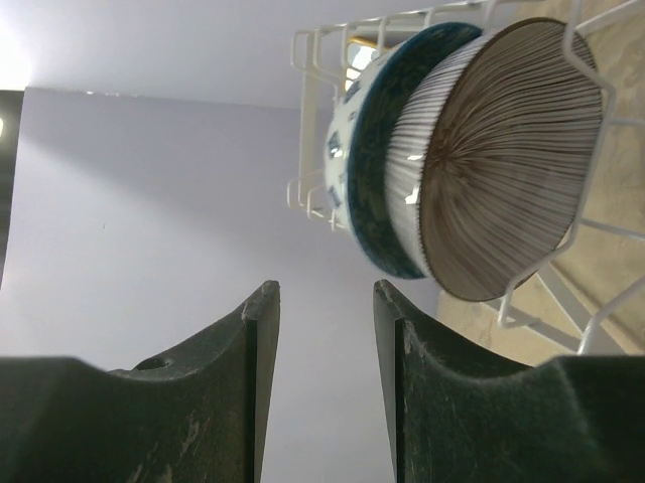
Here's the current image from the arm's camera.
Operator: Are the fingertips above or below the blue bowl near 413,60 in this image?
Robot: below
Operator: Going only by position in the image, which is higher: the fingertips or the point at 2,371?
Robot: the fingertips
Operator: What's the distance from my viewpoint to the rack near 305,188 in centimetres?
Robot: 37.5cm
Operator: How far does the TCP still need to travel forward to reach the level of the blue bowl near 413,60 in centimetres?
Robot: 7.3cm
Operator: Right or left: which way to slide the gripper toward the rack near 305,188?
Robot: left
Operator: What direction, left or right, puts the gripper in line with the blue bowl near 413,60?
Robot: right
